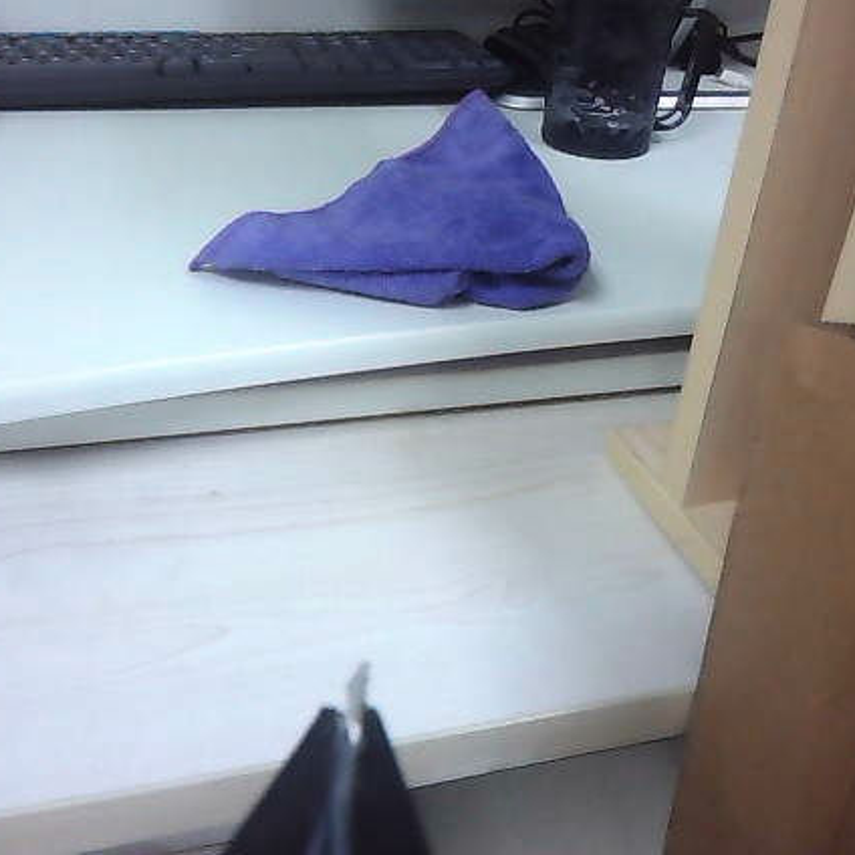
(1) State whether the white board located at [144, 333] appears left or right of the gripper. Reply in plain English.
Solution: It's left for the white board located at [144, 333].
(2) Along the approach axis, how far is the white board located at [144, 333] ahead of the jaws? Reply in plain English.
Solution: Roughly 0.259 m.
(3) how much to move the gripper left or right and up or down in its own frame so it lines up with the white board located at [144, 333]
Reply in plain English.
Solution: Go 0.111 m to the left and 0.082 m down.
